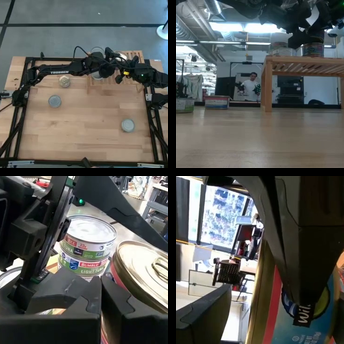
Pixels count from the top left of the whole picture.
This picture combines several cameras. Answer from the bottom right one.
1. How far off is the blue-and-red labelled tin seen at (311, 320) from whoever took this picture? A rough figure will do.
9 centimetres.
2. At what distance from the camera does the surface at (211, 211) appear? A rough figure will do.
327 centimetres.
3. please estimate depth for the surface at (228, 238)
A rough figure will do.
366 centimetres.
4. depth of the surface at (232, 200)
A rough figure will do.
315 centimetres.
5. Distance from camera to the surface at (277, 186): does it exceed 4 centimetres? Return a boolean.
True
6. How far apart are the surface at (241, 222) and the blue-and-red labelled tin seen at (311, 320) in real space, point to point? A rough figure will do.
240 centimetres.
